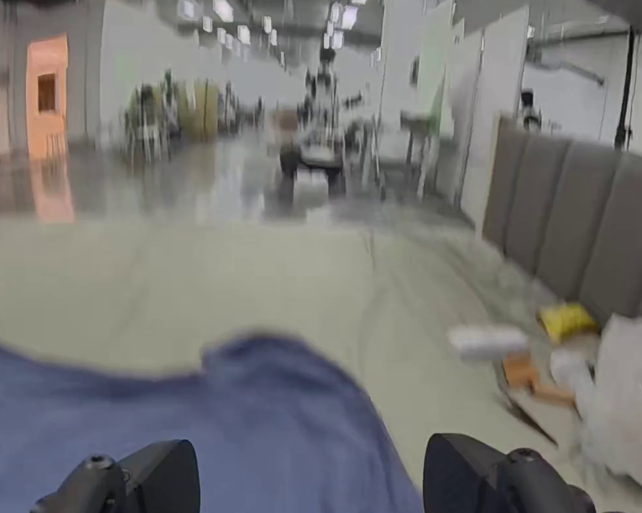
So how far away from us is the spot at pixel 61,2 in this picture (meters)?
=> 4.801m.
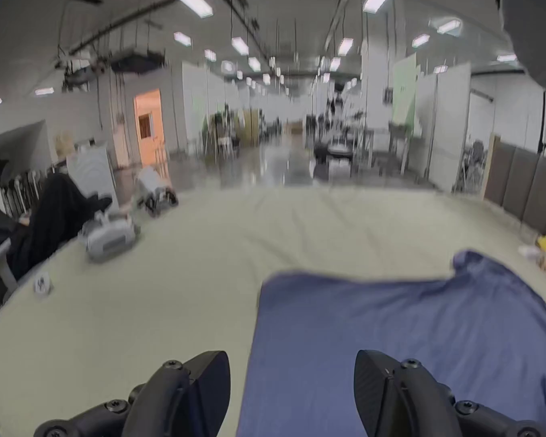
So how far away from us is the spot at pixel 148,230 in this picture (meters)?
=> 0.720m.
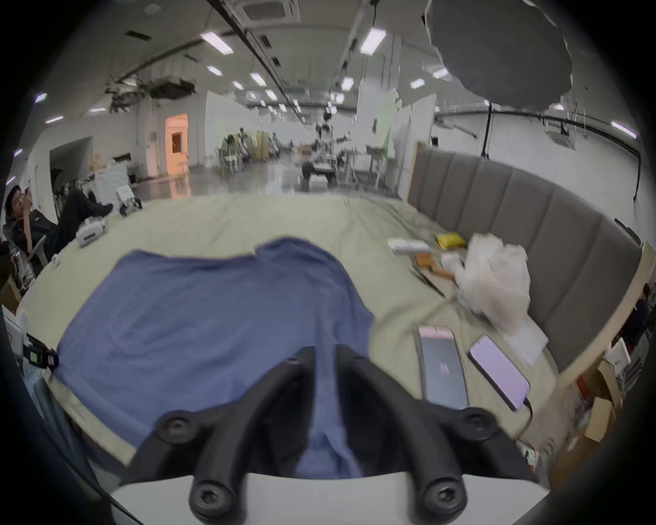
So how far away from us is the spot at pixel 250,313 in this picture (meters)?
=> 0.315m.
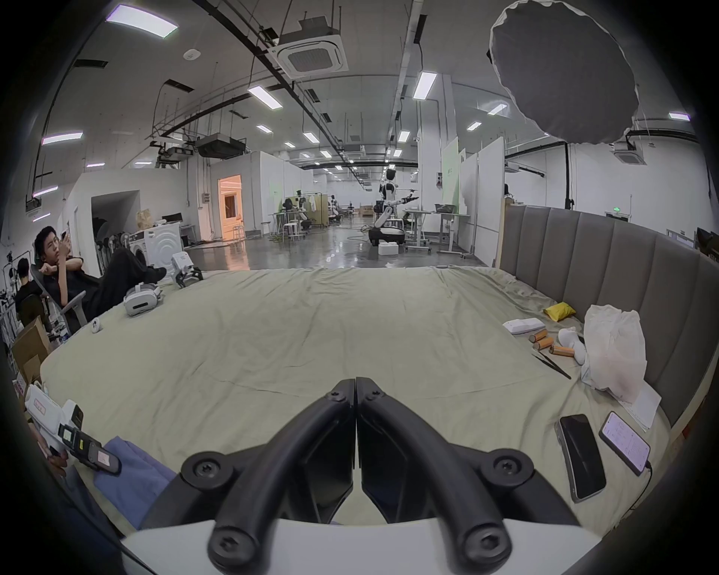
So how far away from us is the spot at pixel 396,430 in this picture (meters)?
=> 0.062m.
